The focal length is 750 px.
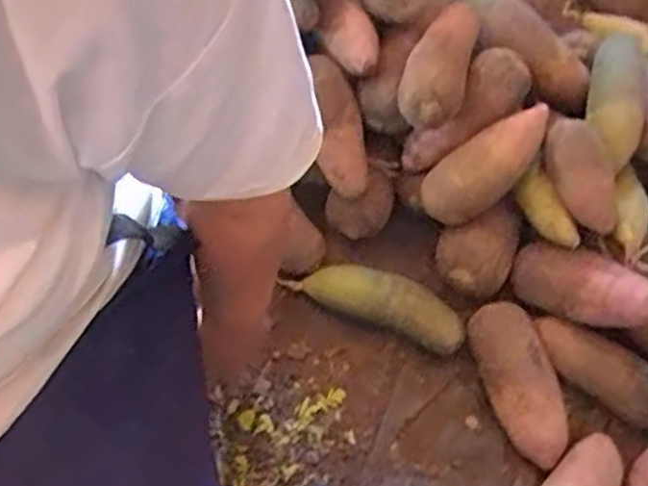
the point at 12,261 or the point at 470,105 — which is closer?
the point at 12,261

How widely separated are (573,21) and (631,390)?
450mm

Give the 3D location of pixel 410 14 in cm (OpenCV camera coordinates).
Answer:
(9.0, -23.8, 78.4)

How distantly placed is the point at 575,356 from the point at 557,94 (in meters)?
0.279

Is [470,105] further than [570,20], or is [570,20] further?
[570,20]

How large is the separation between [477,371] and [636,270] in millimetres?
190

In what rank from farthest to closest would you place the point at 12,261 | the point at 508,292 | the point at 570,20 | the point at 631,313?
the point at 570,20 > the point at 508,292 > the point at 631,313 > the point at 12,261

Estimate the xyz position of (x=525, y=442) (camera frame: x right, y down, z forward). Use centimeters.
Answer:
(20.4, 20.1, 76.5)

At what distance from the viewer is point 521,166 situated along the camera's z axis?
0.775 metres

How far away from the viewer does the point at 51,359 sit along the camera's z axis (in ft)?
1.311

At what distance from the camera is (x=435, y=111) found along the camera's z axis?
2.353ft

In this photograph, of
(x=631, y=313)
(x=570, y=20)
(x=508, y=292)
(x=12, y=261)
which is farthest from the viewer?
(x=570, y=20)

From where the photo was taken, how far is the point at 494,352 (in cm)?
77.2

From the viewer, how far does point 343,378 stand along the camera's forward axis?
0.801m

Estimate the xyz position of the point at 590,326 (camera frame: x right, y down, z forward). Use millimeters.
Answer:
(281, 88, 796)

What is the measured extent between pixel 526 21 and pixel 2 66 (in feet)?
2.269

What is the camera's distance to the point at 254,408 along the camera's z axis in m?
0.772

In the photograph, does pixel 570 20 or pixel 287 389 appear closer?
pixel 287 389

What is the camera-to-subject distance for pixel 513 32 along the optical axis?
31.38 inches

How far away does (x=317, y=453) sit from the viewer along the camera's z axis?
2.489 feet

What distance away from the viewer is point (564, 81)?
2.624ft

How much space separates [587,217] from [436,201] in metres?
0.154

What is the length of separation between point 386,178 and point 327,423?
27.1cm
